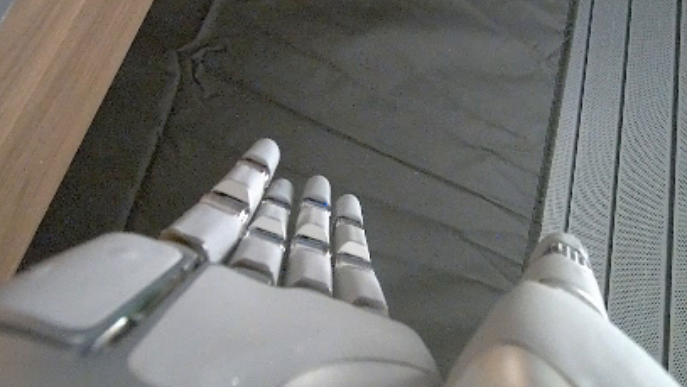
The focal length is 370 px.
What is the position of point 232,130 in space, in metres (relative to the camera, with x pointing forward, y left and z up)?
(0.609, 0.176, 0.092)

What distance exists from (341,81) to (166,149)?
31.4cm

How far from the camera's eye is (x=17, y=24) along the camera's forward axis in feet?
1.041

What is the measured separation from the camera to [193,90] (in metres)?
0.593

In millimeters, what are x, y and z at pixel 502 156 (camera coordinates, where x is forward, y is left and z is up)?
(820, -356, 76)

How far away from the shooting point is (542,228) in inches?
33.09

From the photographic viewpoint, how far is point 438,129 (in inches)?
30.04

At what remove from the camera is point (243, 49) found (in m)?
0.631

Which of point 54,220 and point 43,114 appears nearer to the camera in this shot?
point 43,114

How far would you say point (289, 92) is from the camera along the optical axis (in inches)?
25.63

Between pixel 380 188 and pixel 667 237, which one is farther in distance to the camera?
pixel 667 237

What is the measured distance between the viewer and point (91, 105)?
0.516 metres

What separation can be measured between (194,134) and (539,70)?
0.793 metres

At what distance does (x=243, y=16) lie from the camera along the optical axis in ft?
2.093

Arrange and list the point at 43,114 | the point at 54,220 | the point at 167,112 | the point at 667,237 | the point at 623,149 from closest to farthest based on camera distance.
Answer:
the point at 43,114 < the point at 54,220 < the point at 167,112 < the point at 667,237 < the point at 623,149

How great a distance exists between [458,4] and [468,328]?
2.104 feet

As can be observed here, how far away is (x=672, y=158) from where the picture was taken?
1.287m

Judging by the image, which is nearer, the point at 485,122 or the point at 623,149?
the point at 485,122

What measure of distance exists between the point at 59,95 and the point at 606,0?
228.5 cm

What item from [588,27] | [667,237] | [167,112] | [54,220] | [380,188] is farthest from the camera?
[588,27]

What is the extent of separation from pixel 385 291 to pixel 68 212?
49.0cm

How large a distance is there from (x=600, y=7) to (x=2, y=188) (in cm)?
235.1

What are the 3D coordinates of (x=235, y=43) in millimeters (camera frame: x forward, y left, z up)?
(627, 175, 227)
